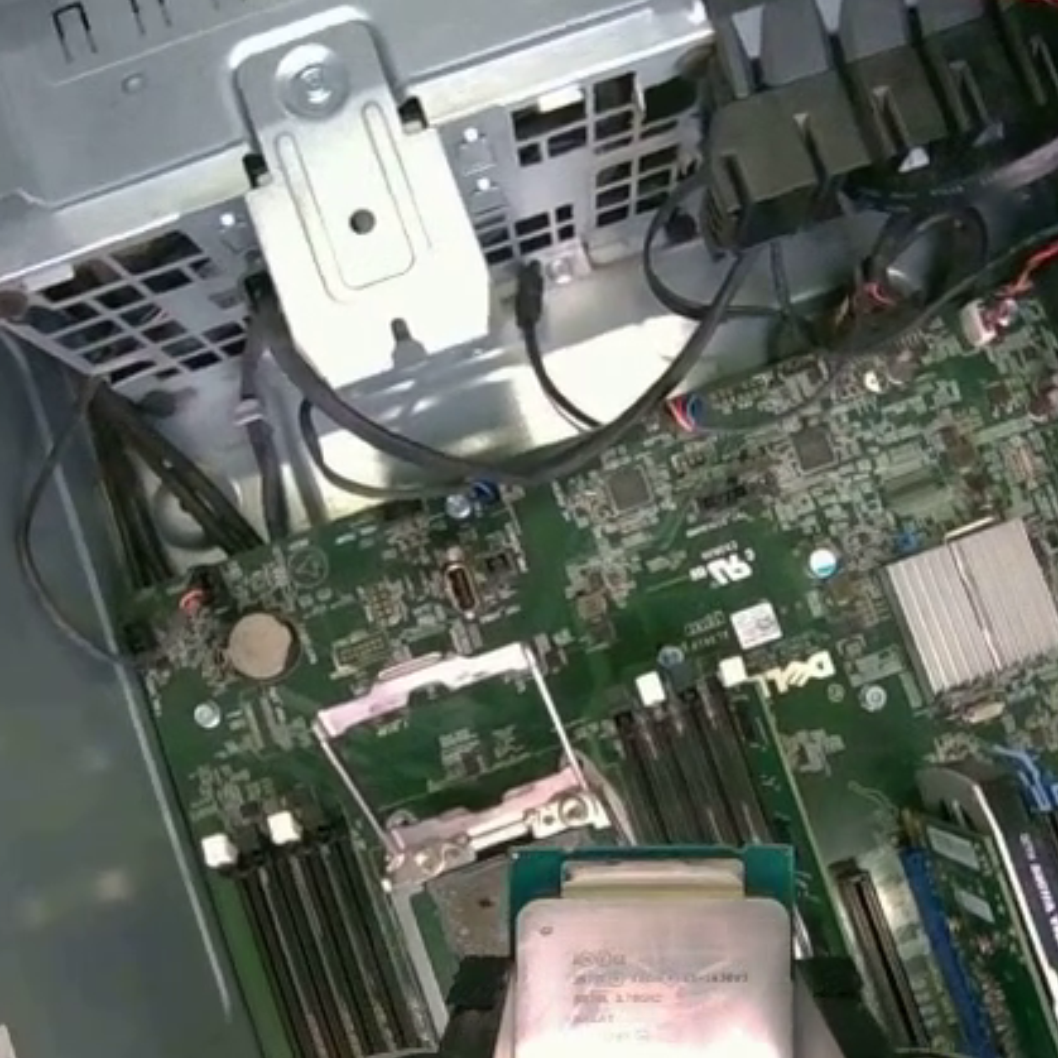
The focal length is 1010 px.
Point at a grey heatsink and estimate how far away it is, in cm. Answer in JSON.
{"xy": [973, 599], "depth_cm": 29.9}
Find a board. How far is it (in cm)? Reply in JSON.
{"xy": [703, 554], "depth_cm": 31.0}
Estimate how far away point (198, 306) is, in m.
0.283
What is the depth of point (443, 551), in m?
0.311
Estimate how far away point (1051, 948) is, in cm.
23.3
